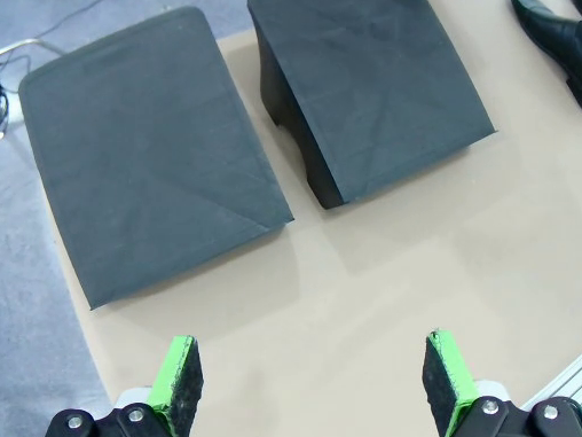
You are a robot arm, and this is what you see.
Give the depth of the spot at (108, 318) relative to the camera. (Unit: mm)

410 millimeters

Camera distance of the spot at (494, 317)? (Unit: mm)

439 millimeters

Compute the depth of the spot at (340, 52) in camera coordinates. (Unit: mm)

416 millimeters

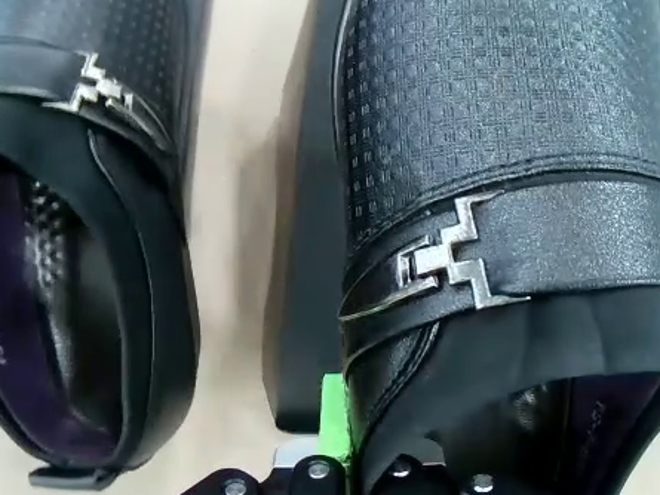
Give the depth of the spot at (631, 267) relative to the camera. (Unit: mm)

79 millimeters

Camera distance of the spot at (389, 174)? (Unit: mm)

101 millimeters

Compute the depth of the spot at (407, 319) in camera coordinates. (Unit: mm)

91 millimeters

